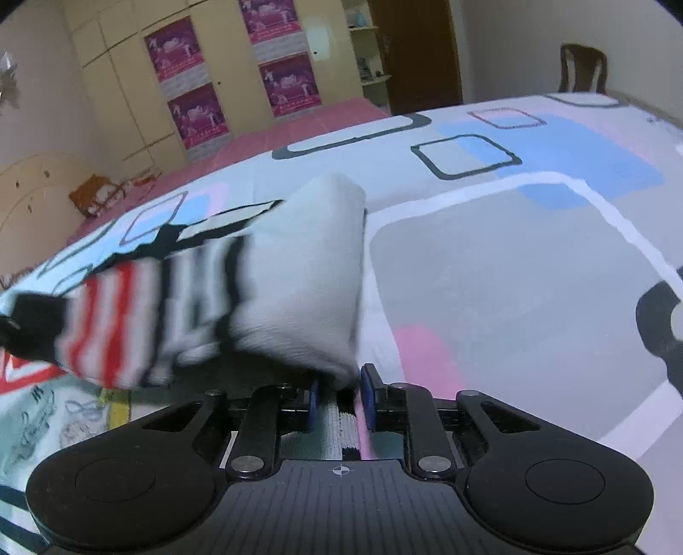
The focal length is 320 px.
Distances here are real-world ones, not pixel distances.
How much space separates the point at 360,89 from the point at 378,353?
255.3cm

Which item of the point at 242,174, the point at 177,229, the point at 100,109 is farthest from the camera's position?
the point at 100,109

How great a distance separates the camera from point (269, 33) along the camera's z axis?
5.440ft

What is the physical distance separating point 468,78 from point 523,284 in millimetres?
3341

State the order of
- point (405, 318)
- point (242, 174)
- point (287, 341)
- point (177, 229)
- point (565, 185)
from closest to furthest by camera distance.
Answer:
point (287, 341) < point (405, 318) < point (565, 185) < point (177, 229) < point (242, 174)

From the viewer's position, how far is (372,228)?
254mm

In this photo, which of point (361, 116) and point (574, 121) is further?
point (361, 116)

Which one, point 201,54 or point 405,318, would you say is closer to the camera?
point 405,318

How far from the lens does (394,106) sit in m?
2.57

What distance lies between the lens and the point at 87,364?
15.0 cm

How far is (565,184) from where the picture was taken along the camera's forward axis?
0.806ft

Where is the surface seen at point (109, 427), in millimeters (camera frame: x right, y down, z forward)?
(-156, 88, 156)

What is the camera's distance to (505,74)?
195.8 centimetres

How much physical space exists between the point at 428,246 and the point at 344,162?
20.8cm

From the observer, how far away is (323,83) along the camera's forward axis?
79.59 inches

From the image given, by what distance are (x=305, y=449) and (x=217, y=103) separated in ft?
8.24

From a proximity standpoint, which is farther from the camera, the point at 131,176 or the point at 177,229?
the point at 131,176

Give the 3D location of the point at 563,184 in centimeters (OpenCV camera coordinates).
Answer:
(21.8, -11.0, 24.6)

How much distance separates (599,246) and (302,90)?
242.9 cm

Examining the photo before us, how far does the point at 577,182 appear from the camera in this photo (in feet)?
0.81

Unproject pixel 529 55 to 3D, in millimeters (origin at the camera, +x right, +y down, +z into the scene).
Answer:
(1410, -1816, 1569)

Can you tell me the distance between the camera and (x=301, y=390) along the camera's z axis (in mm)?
98

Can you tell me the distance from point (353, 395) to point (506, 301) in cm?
10.5
